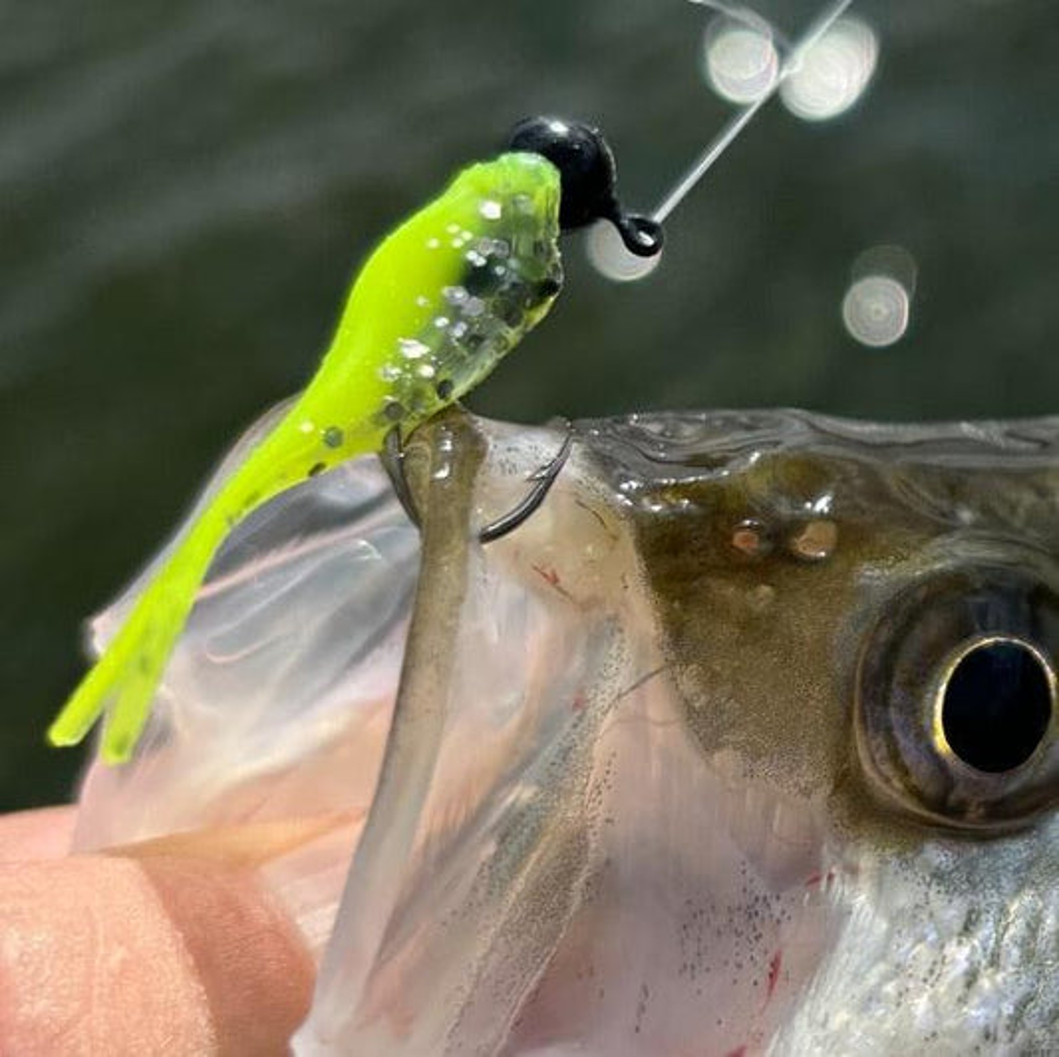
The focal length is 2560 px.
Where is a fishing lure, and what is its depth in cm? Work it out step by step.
Location: (382, 374)
Endpoints: (54, 744), (597, 136)
Apparent size = sqrt((597 - 54)^2 + (744 - 136)^2) = 815 px
Physical size ≈ 4.6 cm
Depth = focal length * physical size / apparent size = 2560 * 4.6 / 815 = 14.4 cm
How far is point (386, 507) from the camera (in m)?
0.17
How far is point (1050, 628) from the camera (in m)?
0.14
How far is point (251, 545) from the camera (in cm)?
16.8
